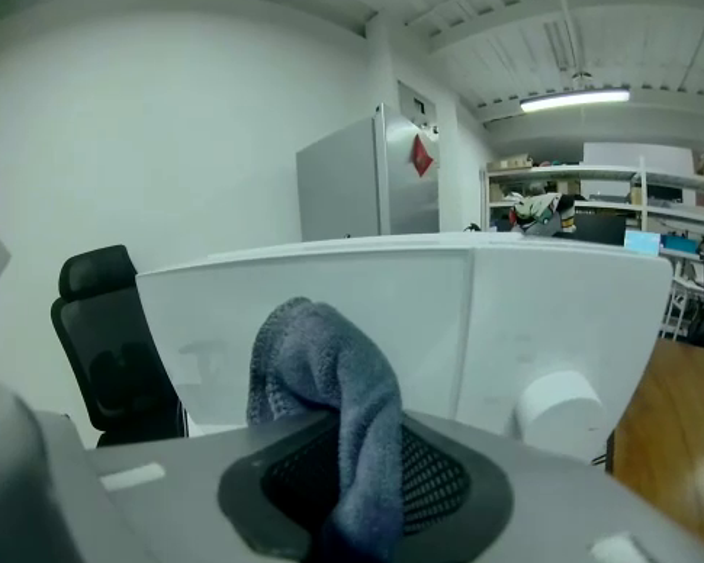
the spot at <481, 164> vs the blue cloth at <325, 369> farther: spot at <481, 164>
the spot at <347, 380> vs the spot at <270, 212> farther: spot at <270, 212>
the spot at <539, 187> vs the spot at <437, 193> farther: spot at <539, 187>
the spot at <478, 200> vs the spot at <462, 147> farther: spot at <478, 200>
